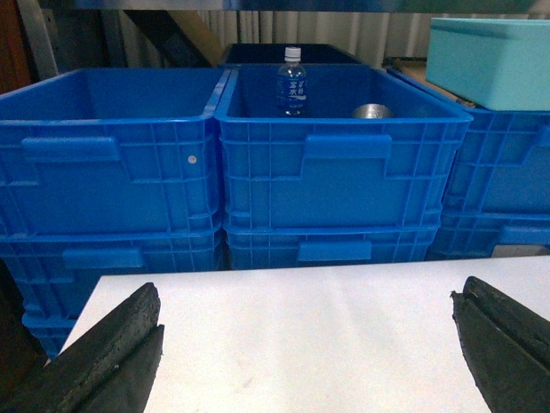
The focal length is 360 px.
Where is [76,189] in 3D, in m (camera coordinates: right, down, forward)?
(-0.244, -0.021, 0.446)

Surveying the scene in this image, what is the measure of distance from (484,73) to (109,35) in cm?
94.9

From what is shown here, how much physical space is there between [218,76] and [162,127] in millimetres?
397

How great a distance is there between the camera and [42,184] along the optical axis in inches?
17.33

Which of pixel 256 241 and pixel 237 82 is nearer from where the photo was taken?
pixel 256 241

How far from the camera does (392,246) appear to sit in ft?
1.731

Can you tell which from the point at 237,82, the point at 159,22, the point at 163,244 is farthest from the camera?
the point at 159,22

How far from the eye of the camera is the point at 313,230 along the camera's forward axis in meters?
0.502

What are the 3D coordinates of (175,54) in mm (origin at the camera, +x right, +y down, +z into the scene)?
(-329, -504, 1207)

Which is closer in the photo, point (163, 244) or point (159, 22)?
point (163, 244)

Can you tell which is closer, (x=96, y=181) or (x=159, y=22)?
(x=96, y=181)

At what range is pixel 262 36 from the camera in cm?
188.7

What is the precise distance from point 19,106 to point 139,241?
0.892 feet

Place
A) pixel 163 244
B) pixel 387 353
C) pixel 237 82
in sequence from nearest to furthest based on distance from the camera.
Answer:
pixel 387 353 < pixel 163 244 < pixel 237 82

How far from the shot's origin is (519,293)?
0.467 m

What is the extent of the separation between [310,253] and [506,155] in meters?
0.310

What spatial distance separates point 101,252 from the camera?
48.5cm

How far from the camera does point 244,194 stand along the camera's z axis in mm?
473

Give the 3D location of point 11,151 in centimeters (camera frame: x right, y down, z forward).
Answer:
(-30.3, -6.3, 41.7)

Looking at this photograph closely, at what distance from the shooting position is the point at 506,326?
79mm

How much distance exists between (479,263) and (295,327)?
302mm

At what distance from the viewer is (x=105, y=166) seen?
43.2 centimetres

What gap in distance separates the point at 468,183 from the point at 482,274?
13.3 centimetres
